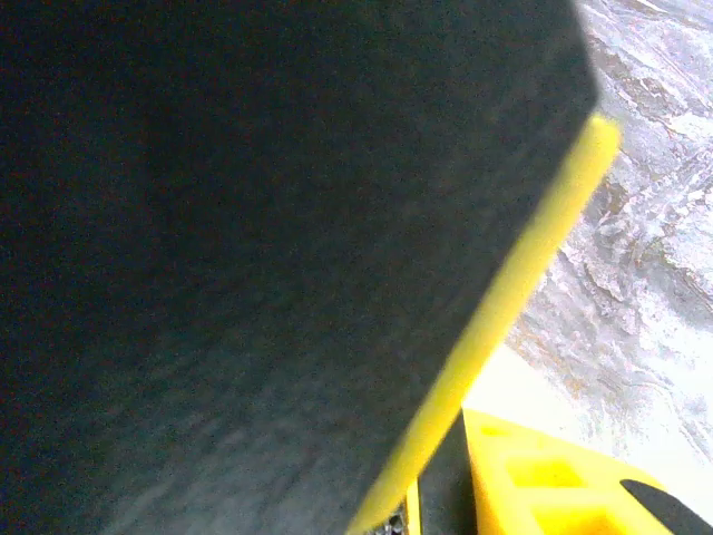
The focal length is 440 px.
[request] From the camera's point of view, how much farther is point [641, 304] than point [533, 493] in millimeters? No need to be exact.
[reply] My estimate is 281 millimetres.
[request] From the camera's point of view, how much farther is point [609, 323] than point [469, 477] in millimeters? No need to be exact.
[reply] My estimate is 266 millimetres.
[request] What's the depth of point [531, 329] in this frame in millimeters? No need to be exact.
[reply] It's roughly 329 millimetres from the lens.
[request] How far back from the lens is point [494, 390] in millimeters? No need to be exact.
[reply] Point [494, 390] sits about 312 millimetres away.
[request] Estimate the distance from the camera to point [690, 466]. [millimeters] No need to be exact.
[reply] Its depth is about 304 millimetres.
[request] Using depth, how far is point [531, 329] from point [469, 477] in millimeters? No need to be exact.
[reply] It's about 285 millimetres.
